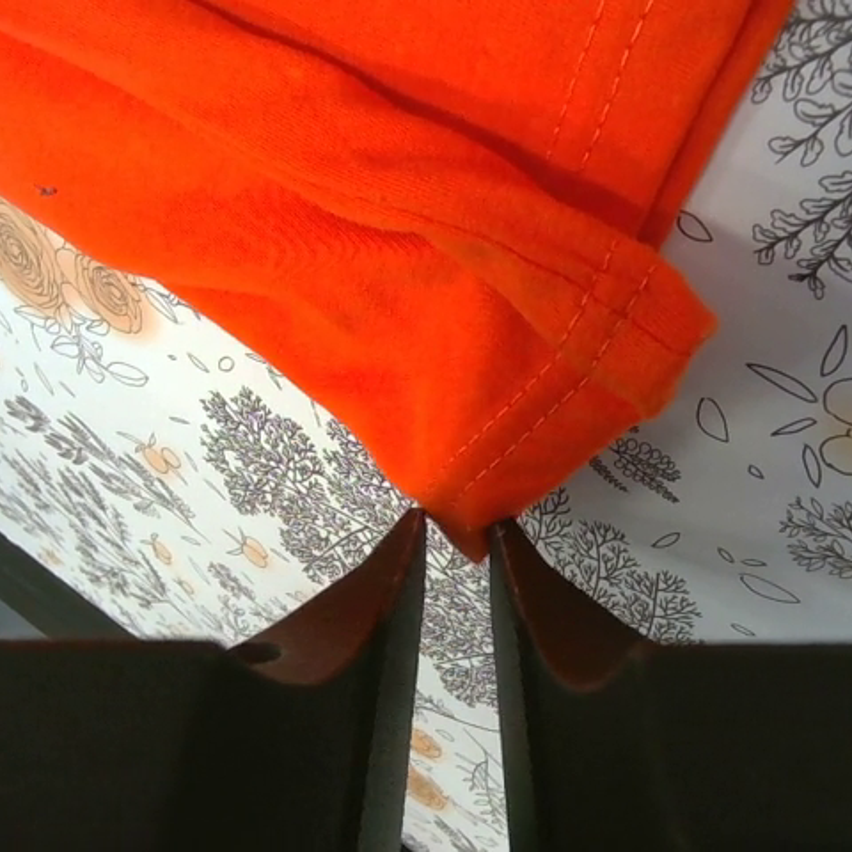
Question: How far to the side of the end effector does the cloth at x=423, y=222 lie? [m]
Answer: left 0.005 meters

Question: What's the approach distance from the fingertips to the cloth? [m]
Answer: 0.017 meters

